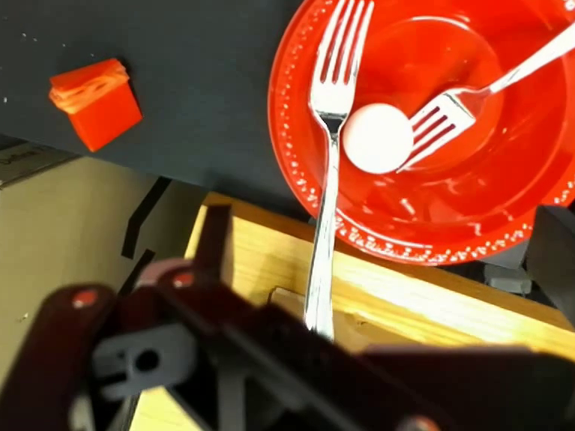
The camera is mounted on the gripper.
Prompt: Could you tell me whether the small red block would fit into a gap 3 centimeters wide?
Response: nope

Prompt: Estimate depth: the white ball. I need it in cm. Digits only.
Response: 31

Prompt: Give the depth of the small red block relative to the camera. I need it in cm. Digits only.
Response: 32

